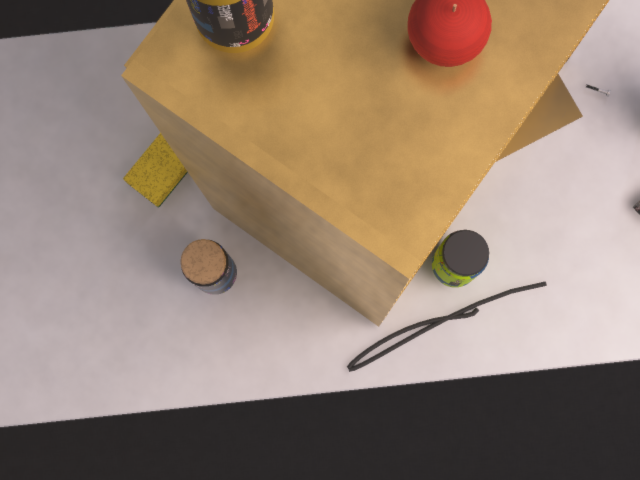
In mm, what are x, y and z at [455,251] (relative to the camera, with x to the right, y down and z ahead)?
(171, 14, 1289)

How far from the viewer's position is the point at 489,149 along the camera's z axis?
0.812 metres

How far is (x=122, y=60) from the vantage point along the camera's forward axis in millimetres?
1468

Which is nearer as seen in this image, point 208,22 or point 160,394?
point 208,22

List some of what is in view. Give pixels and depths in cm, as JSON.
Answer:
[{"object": "sponge", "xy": [156, 172], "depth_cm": 141.6}]

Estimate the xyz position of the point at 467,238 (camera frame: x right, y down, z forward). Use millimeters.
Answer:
(186, -2, 1291)

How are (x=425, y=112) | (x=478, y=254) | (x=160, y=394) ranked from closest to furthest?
(x=425, y=112) < (x=478, y=254) < (x=160, y=394)

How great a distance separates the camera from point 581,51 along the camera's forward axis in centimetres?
145.8

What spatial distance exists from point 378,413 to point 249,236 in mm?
736

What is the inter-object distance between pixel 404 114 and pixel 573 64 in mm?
718

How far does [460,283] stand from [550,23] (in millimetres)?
575

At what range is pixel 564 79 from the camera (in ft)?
4.765

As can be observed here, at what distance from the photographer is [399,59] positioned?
2.703 feet

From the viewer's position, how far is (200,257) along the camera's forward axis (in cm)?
128.7

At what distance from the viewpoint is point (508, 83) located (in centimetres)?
81.9

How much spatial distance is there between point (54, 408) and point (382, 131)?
0.781 m

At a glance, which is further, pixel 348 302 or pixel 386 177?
pixel 348 302

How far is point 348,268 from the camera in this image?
1.006 metres
